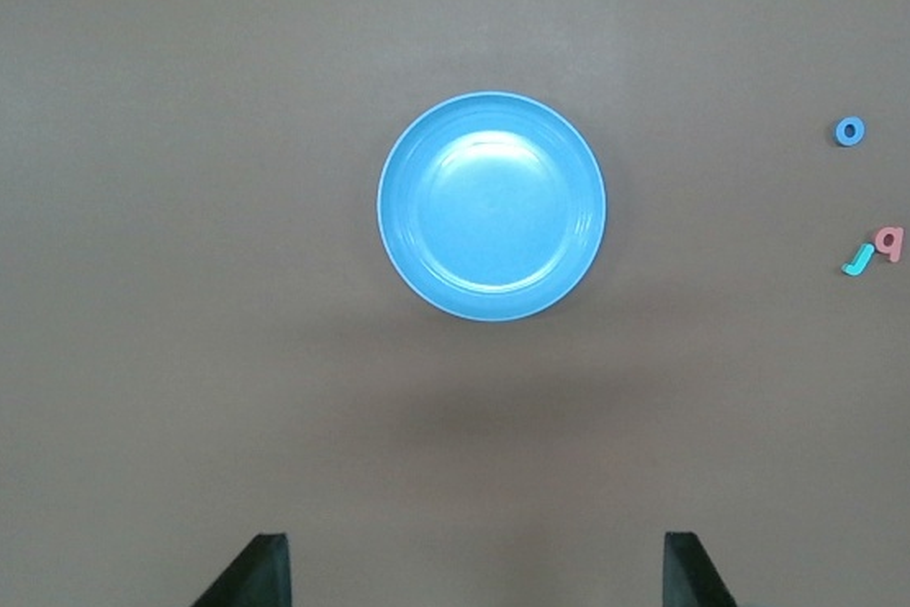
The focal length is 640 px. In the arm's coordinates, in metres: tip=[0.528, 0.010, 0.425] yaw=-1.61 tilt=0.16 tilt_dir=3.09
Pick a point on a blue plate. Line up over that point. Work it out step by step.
Blue plate: at (490, 184)
Going straight down, the gripper lands at: (507, 261)
Error right in the image ≈ -0.014 m
Error up in the image ≈ 0.070 m
Image right, in the arm's axes = (cos(yaw), sin(yaw)) = (cos(-1.61), sin(-1.61)) = (-0.039, -0.999)
Image up, in the arm's axes = (-sin(yaw), cos(yaw)) = (0.999, -0.039)
Move = error right × image right + error up × image up = -0.014 × (-0.039, -0.999) + 0.070 × (0.999, -0.039) = (0.070, 0.011) m
Goal = tip + move = (0.528, 0.010) + (0.070, 0.011) = (0.598, 0.021) m
Distance to move = √(0.070² + 0.011²) = 0.071 m
Lined up already (within 0.02 m)? 0.071 ≥ 0.02, so no
